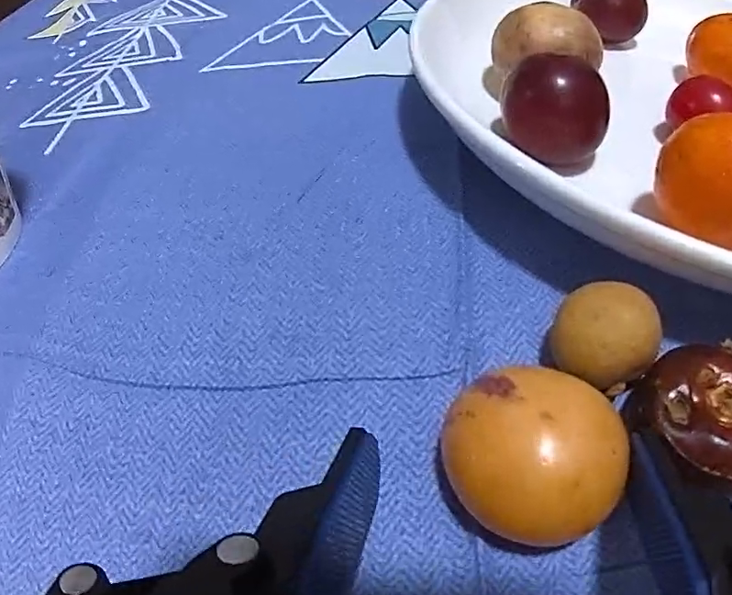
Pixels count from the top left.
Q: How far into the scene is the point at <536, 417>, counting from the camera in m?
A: 0.100 m.
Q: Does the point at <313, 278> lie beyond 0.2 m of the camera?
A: No.
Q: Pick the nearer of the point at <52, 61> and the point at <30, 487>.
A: The point at <30, 487>.
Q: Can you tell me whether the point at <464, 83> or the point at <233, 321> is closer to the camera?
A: The point at <233, 321>.
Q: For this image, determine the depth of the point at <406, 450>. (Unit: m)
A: 0.132 m.
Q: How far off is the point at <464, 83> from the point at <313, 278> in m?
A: 0.103 m.
